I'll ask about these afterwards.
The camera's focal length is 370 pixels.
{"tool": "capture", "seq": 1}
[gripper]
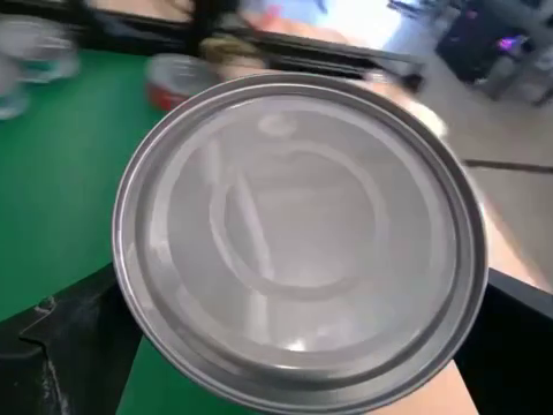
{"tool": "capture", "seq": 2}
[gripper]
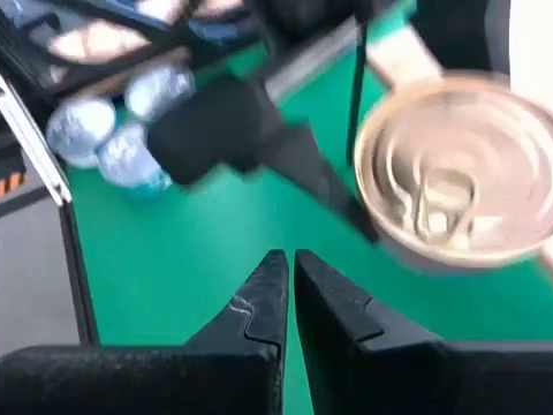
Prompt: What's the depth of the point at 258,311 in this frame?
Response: Its depth is about 7cm.

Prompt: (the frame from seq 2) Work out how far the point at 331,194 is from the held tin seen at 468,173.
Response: Somewhere around 5cm.

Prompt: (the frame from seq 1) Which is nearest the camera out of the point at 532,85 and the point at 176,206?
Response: The point at 176,206 is nearer the lens.

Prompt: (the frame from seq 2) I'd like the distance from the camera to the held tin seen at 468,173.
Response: Its depth is about 15cm.

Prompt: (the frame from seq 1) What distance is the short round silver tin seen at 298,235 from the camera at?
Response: That's 9cm.

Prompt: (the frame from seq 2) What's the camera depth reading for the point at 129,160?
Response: Close to 40cm.

